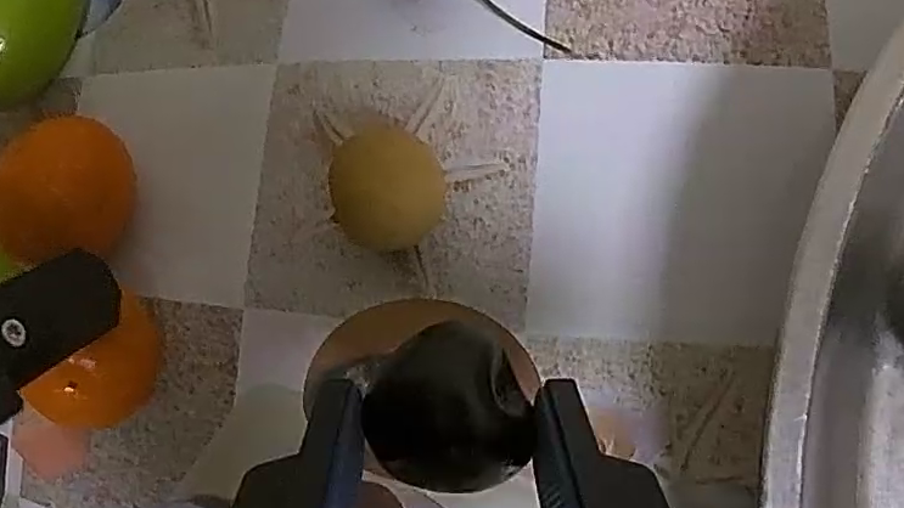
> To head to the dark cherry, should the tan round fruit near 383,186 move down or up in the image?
Down.
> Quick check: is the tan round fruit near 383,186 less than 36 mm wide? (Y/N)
Y.
